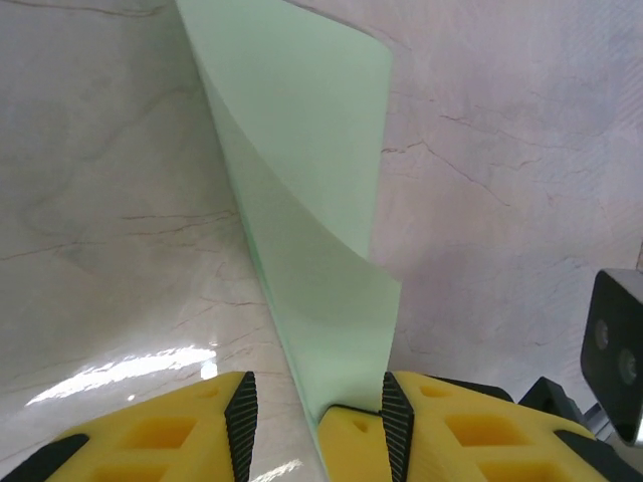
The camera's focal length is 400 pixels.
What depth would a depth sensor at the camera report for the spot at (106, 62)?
From where the picture was taken, the spot at (106, 62) is about 9.2 cm away.
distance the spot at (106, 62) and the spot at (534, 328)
The spot at (106, 62) and the spot at (534, 328) are 30.7 cm apart.
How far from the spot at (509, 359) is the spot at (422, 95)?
The real-world distance between the spot at (422, 95) and the spot at (509, 359) is approximately 20.0 cm.
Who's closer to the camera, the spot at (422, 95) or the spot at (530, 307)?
Between the spot at (422, 95) and the spot at (530, 307), the one more in the foreground is the spot at (422, 95).
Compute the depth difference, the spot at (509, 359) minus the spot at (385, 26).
Subtracting the depth of the spot at (385, 26) from that of the spot at (509, 359) gives 12.8 cm.
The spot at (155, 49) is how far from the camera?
The distance from the camera to the spot at (155, 49) is 9.8 cm.
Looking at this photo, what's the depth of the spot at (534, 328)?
The spot at (534, 328) appears at a camera distance of 28.8 cm.
